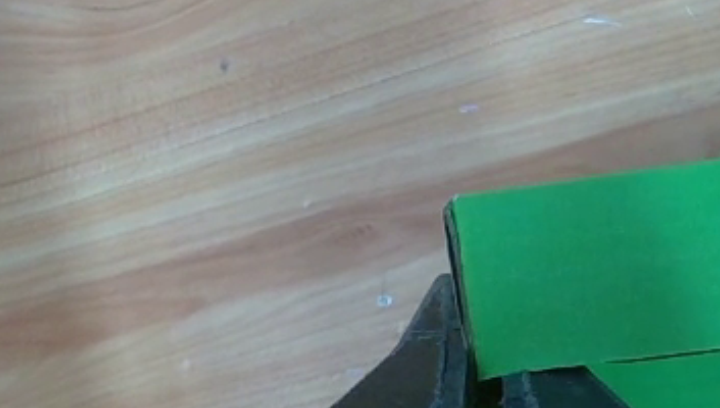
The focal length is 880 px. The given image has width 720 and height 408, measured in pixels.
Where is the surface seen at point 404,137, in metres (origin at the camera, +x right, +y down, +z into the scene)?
(0.010, -0.014, 0.192)

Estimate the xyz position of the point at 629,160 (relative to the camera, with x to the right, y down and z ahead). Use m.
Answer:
(0.056, -0.009, 0.178)

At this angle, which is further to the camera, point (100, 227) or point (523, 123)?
point (100, 227)

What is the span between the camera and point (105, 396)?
20.8cm

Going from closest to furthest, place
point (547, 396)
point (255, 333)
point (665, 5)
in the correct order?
point (547, 396), point (665, 5), point (255, 333)

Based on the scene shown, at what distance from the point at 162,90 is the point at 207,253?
0.039 metres

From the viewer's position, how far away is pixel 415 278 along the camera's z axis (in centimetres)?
18.9

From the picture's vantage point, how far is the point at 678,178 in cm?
10.0

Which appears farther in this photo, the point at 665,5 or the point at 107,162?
the point at 107,162

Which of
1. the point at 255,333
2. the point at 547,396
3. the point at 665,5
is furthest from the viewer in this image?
the point at 255,333

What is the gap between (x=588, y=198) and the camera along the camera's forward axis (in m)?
0.103

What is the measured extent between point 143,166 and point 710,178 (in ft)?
0.469

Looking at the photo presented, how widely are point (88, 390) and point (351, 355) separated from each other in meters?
0.062

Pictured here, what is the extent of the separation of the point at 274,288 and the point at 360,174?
0.031 metres

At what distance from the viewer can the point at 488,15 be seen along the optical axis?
0.621 feet

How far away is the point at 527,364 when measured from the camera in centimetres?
10.1

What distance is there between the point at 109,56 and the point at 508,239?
139mm

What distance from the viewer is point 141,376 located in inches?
8.11

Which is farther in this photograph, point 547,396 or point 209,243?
point 209,243

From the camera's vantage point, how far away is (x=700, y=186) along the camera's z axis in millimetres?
99

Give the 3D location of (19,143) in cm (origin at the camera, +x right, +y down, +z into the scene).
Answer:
(-7.8, -1.4, 22.0)

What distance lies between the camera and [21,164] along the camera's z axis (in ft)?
0.721
